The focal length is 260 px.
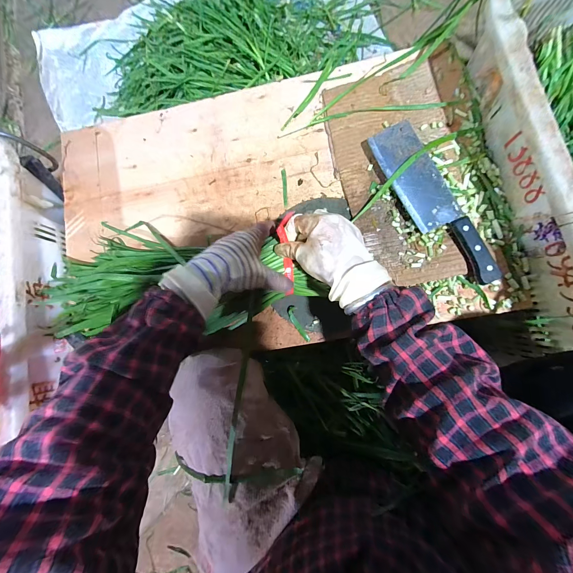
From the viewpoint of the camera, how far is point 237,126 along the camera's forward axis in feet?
1.508

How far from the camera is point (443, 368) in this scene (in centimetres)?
22.7

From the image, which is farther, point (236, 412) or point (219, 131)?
point (219, 131)

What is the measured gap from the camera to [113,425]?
0.681 ft

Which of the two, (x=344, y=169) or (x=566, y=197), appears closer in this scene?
(x=566, y=197)

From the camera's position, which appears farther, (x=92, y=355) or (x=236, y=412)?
(x=236, y=412)

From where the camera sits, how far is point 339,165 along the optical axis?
431 millimetres

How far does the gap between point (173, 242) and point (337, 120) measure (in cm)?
34.2

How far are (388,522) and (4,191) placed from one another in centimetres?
64.5

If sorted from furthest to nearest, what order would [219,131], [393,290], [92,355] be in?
[219,131] → [393,290] → [92,355]

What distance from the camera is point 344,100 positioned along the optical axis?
17.23 inches

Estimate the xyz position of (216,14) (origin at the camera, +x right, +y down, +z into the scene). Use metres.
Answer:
(-0.152, -0.593, 0.576)

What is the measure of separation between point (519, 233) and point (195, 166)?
0.522m

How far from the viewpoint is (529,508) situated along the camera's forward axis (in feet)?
0.552

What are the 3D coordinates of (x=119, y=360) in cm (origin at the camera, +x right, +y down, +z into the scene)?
(-13.5, 6.0, 21.4)

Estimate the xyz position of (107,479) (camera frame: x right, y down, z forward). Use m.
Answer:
(-0.134, 0.145, 0.198)

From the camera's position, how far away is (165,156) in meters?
0.471

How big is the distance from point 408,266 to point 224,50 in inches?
23.95

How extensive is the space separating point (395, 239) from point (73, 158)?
1.921 ft

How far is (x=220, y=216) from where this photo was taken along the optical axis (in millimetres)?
449

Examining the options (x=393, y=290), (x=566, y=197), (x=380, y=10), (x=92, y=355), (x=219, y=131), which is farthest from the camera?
(x=380, y=10)

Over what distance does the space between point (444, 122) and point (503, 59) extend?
0.091m

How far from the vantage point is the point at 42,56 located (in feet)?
2.510
